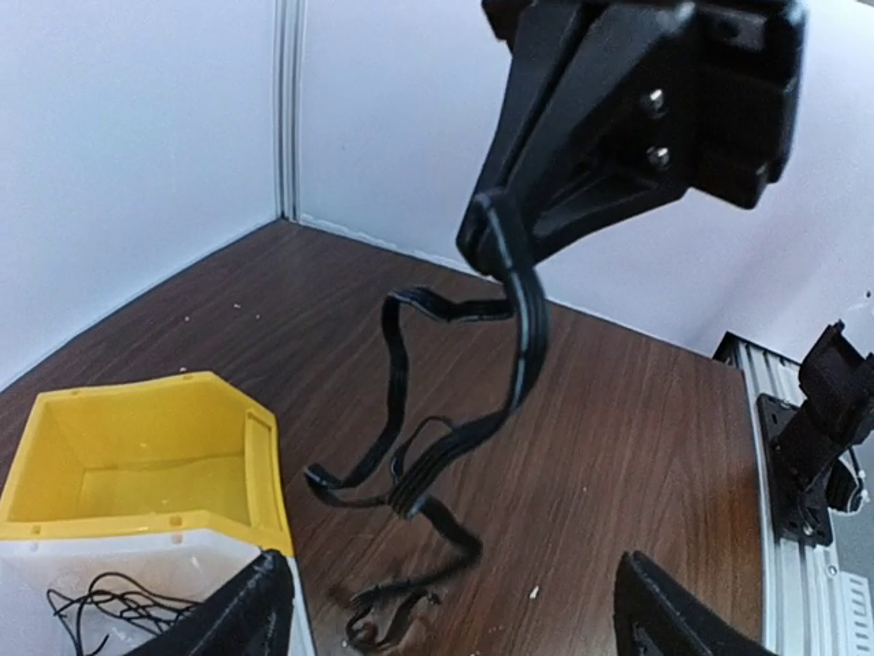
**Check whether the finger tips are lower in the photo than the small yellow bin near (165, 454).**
Yes.

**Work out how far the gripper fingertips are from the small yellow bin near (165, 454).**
30.1 cm.

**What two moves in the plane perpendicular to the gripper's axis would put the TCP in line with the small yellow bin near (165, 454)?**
21.9 cm left / 11.5 cm down.

